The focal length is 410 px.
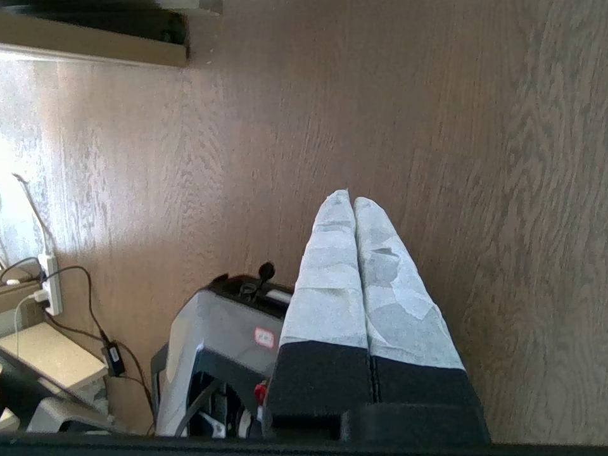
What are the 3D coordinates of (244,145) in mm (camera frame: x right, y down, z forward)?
(-119, -166, 828)

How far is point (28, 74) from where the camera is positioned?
1.241 meters

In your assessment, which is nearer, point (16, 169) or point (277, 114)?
point (277, 114)

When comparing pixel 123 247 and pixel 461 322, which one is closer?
pixel 461 322

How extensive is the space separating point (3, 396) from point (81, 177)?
0.785m

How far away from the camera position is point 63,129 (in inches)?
47.54

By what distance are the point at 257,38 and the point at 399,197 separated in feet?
1.298

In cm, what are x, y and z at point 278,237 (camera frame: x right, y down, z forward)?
(-5.0, 1.9, 82.9)

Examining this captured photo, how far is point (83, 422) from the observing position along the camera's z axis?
0.470 meters

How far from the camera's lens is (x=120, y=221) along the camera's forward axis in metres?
1.143

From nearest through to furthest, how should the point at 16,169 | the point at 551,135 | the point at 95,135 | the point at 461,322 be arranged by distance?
the point at 551,135 → the point at 461,322 → the point at 95,135 → the point at 16,169

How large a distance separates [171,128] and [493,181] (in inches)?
27.29

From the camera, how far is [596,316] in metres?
0.544

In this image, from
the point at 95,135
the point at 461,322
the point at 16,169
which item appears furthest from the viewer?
the point at 16,169

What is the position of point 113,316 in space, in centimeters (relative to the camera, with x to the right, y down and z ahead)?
(-59.1, 27.7, 128.2)

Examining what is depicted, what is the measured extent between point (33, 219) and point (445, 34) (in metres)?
1.468

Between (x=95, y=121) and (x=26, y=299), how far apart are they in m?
0.766

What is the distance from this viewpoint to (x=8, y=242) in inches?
63.99

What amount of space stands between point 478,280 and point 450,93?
0.285 meters

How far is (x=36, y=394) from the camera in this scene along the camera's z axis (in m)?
0.534

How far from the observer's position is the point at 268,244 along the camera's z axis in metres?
0.849

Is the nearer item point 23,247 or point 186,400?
point 186,400

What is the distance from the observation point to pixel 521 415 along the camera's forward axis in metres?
0.629
